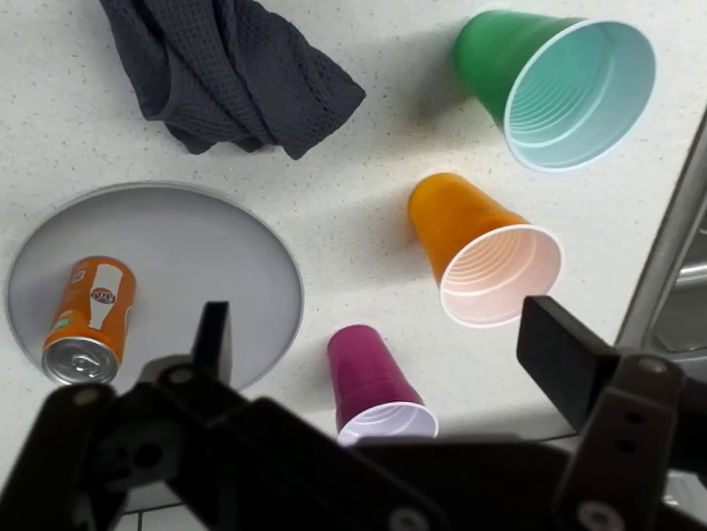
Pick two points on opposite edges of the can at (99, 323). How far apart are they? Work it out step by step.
Physical size ≈ 5.2 cm
Endpoints: (55, 315), (126, 328)
Apparent size = √((126 - 55)² + (328 - 315)²) = 72 px
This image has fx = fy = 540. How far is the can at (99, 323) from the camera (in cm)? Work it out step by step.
Distance from the camera = focal length · physical size / apparent size = 540 · 5.2 / 72 = 39.0 cm
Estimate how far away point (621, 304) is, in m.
0.591
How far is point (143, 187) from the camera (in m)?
0.418
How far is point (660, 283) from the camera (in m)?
0.578
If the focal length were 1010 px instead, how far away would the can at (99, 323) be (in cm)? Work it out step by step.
Distance from the camera = focal length · physical size / apparent size = 1010 · 5.2 / 72 = 72.9 cm
